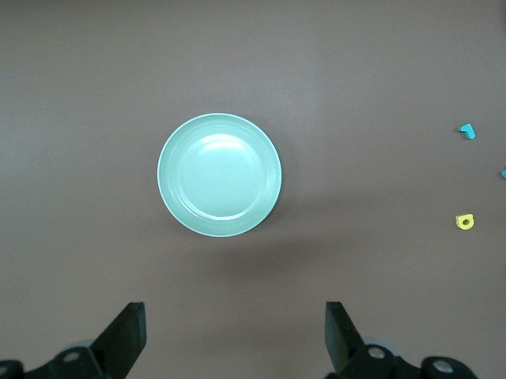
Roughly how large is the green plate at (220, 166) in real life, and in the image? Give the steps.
Physical span ≈ 19.6 cm
Edges: (157, 174), (281, 174)
Apparent span = 281 - 157 = 124 px
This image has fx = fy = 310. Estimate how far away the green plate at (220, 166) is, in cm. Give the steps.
Depth = focal length * physical span / apparent span = 310 * 19.6 / 124 = 49.0 cm
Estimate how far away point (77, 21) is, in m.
0.483
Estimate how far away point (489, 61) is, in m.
0.475
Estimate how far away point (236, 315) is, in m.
0.542
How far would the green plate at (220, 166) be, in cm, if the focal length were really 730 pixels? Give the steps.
Depth = focal length * physical span / apparent span = 730 * 19.6 / 124 = 115.4 cm
